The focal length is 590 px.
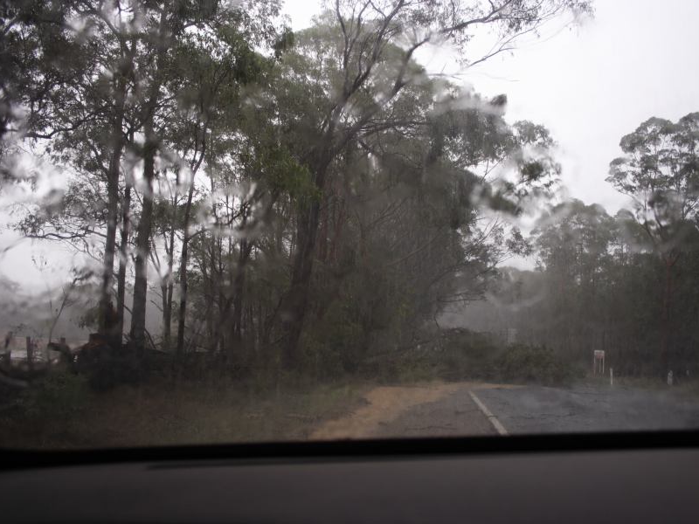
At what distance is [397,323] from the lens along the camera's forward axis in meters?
20.8

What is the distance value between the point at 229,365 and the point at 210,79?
644cm

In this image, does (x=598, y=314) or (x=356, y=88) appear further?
(x=598, y=314)

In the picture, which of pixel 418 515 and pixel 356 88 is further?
pixel 356 88

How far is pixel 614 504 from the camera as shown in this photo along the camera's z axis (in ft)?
8.87

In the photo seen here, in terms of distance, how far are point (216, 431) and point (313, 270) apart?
10794mm

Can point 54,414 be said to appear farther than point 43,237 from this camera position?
No

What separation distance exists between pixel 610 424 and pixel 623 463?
196 inches

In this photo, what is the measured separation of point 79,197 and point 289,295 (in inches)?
243

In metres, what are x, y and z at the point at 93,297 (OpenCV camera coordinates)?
(-5.17, 0.71, 11.98)

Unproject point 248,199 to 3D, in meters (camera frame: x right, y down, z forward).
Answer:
(-2.38, -1.48, 13.96)

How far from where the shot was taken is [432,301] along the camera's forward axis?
83.8ft

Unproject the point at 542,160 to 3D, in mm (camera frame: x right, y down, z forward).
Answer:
(6681, -3529, 20280)

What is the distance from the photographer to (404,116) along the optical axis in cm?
1788

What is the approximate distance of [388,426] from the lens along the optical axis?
8.42 meters

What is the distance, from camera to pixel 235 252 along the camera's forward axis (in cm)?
1518

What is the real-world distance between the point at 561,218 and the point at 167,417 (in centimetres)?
1703

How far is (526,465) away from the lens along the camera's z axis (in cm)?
336

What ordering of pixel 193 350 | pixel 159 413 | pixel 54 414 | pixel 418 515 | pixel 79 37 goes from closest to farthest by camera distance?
pixel 418 515
pixel 54 414
pixel 159 413
pixel 79 37
pixel 193 350

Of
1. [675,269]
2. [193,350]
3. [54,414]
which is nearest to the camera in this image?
[54,414]

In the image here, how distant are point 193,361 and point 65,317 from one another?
9.85ft

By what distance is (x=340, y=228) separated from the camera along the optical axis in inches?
836

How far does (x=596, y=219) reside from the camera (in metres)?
20.6
